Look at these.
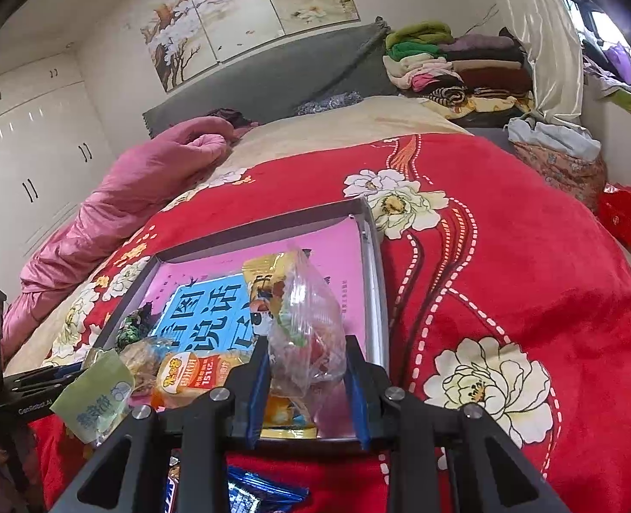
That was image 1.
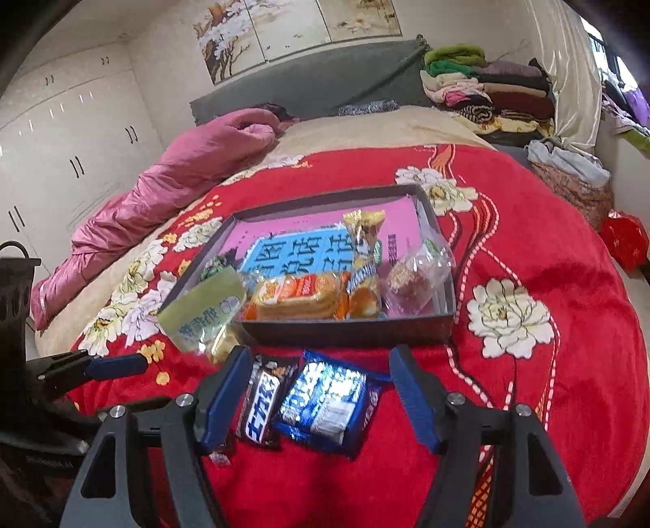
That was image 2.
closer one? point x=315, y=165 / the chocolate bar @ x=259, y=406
The chocolate bar @ x=259, y=406.
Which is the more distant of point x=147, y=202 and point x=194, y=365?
Point x=147, y=202.
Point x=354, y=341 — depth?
7.3 inches.
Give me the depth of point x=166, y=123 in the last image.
77.2 inches.
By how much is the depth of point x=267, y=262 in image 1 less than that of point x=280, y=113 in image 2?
55.6 inches.
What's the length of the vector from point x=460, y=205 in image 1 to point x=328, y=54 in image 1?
75.8 inches.
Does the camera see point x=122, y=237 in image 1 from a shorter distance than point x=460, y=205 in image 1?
No.
